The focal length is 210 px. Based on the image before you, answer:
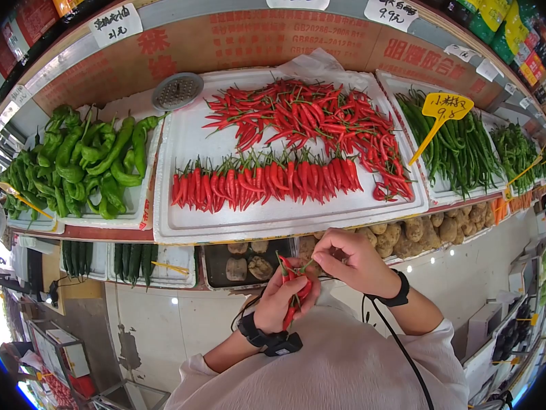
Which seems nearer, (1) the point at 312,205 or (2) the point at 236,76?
(1) the point at 312,205

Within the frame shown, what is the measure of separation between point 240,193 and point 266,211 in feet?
0.20

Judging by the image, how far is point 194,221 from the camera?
0.39 meters

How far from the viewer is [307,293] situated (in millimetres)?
302

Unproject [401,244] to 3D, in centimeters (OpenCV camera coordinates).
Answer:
(48.5, 15.6, 68.0)

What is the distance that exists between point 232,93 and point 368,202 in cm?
40.8

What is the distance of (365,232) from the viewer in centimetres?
61.4

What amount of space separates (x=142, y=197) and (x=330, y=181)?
0.39 meters

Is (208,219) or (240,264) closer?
(208,219)

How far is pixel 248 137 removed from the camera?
44.6 centimetres

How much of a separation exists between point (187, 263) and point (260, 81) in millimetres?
663

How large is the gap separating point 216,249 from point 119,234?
1.314 feet

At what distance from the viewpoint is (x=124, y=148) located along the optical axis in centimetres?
38.3

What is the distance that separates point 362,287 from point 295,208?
0.21m

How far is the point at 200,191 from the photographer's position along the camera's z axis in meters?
0.38

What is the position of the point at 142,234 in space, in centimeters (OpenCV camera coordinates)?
(-28.7, 6.9, 39.2)

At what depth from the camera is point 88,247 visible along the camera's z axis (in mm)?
650

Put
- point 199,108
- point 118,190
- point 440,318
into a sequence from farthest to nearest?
1. point 199,108
2. point 118,190
3. point 440,318

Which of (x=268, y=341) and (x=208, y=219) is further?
(x=208, y=219)

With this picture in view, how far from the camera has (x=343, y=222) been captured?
37.4 centimetres

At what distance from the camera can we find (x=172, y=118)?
17.12 inches

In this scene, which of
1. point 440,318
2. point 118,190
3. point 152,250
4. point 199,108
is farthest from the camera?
point 152,250

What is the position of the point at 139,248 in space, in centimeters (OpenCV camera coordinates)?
(-48.9, 16.7, 64.5)
